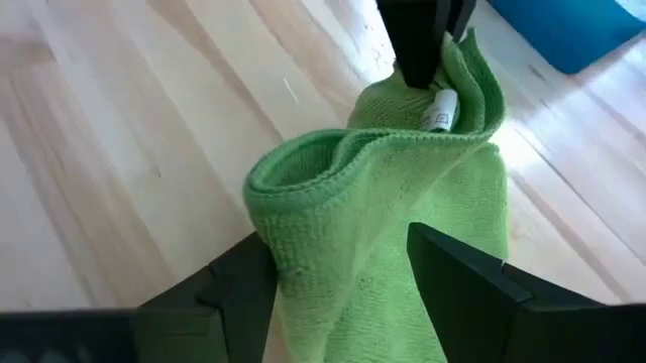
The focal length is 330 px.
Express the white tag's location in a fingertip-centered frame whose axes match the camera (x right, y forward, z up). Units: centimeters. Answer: (3.4, 1.4, 4.2)
